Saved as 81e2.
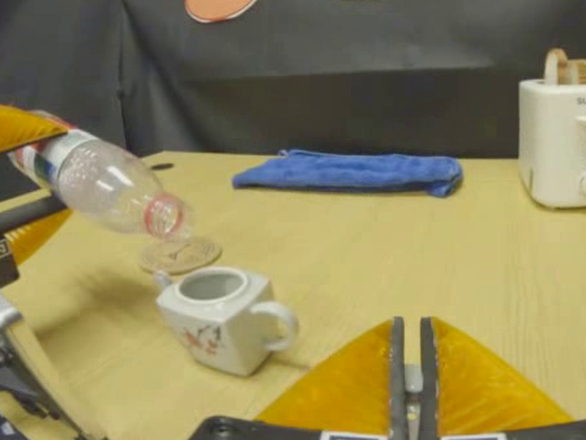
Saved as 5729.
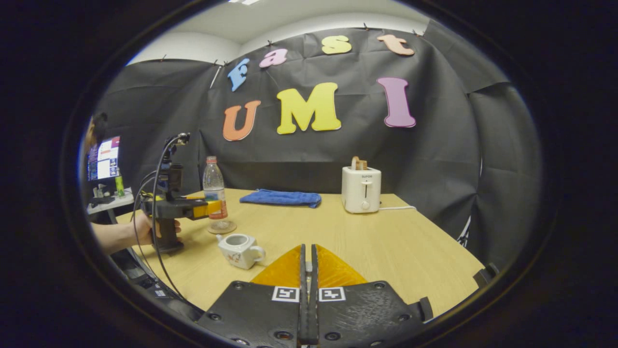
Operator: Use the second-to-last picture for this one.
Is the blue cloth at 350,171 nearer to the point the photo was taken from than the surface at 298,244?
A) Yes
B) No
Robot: B) No
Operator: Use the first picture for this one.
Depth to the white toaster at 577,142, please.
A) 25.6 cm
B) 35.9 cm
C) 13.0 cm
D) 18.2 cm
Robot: B) 35.9 cm
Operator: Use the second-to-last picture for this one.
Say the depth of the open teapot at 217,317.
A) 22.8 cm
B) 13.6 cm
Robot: A) 22.8 cm
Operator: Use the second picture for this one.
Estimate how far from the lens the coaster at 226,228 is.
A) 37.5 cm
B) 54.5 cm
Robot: A) 37.5 cm
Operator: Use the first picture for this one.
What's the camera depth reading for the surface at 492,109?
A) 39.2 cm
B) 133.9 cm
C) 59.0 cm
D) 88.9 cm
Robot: C) 59.0 cm
